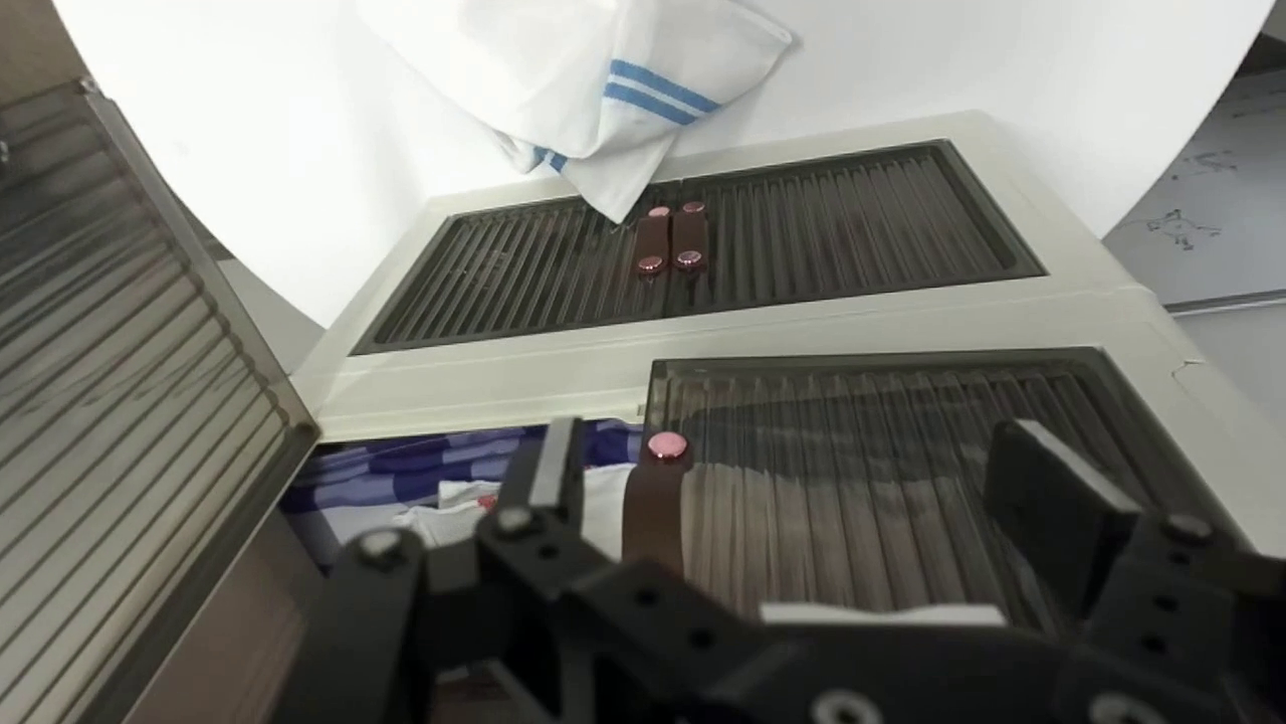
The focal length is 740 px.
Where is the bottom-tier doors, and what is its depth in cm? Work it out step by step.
Pixel: (854, 221)
Edge pixels: (407, 275), (996, 207)
Size in the image = √((996 − 407)² + (275 − 207)²) = 593 px
Actual size ≈ 39.1 cm
Depth = focal length × actual size ÷ size in the image = 740 × 39.1 ÷ 593 = 48.8 cm
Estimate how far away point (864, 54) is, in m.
0.56
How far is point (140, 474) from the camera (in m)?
0.31
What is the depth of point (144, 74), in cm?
63.1
